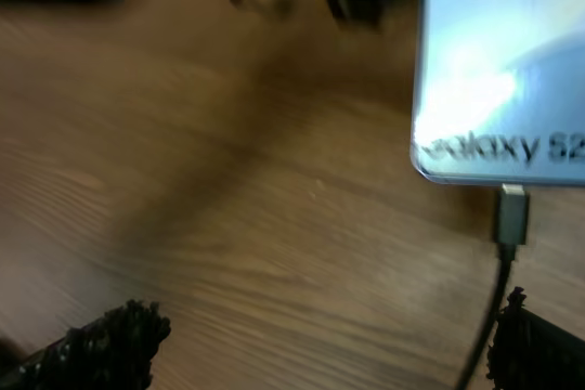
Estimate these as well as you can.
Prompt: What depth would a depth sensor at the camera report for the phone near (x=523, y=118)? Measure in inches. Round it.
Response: 5

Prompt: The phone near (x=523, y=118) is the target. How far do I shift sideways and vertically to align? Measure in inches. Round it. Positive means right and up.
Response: 3, 2

